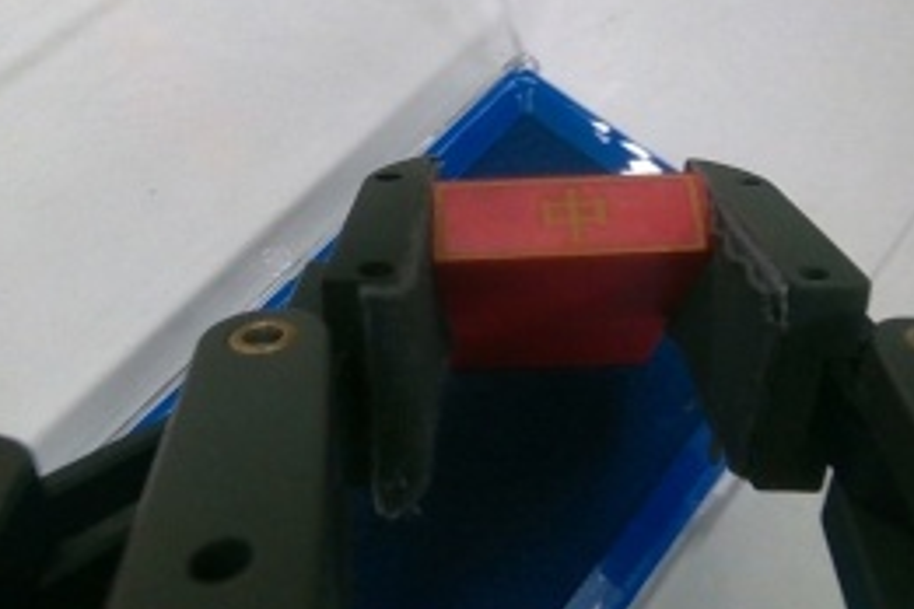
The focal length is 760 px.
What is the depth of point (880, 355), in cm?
7.2
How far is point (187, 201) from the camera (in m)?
0.17
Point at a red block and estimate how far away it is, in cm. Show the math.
Location: (572, 253)
Opposite edges: (439, 276), (702, 268)
Size in the image = √((702 − 439)² + (276 − 268)²) = 263 px
Real size ≈ 3.1 cm
Depth = focal length × real size / size in the image = 760 × 3.1 / 263 = 9.0 cm
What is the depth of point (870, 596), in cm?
7.2
